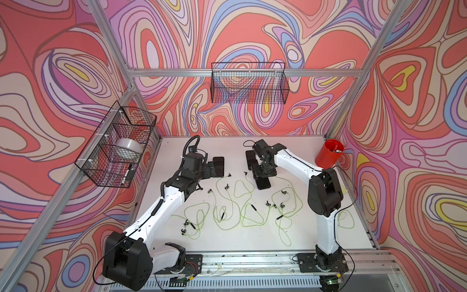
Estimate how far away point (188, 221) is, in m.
0.86
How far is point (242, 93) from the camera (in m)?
1.03
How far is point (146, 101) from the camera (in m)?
1.04
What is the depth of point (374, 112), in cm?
84.9
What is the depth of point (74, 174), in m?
0.59
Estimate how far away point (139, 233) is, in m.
0.43
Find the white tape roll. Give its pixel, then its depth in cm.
(127, 147), 74.3 cm
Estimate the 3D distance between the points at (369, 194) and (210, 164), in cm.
80.3
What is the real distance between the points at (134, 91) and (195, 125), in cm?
39.7
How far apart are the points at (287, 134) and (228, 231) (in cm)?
77.5
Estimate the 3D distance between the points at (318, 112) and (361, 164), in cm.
39.6
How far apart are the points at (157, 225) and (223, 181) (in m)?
0.57
